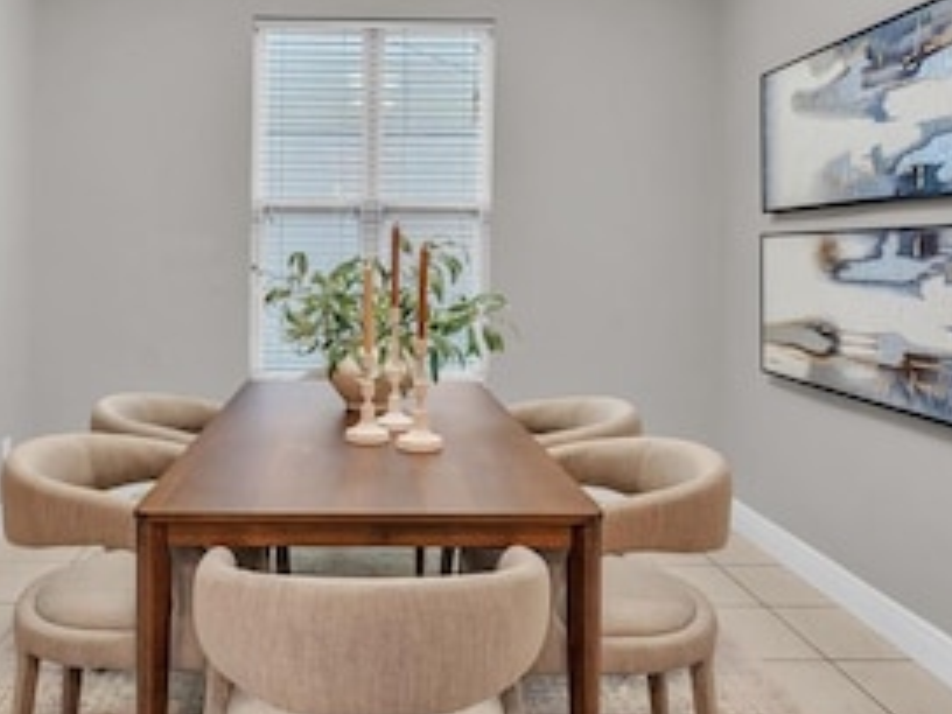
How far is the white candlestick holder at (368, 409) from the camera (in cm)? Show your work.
Endpoints: (364, 375), (376, 447)
Physical size ~ 17.3 cm
Apparent size = sqrt((376 - 364)**2 + (447 - 375)**2) = 73 px
Focal length ~ 950 px
Depth = focal length * physical size / apparent size = 950 * 17.3 / 73 = 225.1 cm
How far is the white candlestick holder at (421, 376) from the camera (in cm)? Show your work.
Endpoints: (427, 320), (403, 452)
Physical size ~ 30.4 cm
Apparent size = sqrt((427 - 403)**2 + (452 - 320)**2) = 134 px
Depth = focal length * physical size / apparent size = 950 * 30.4 / 134 = 215.5 cm
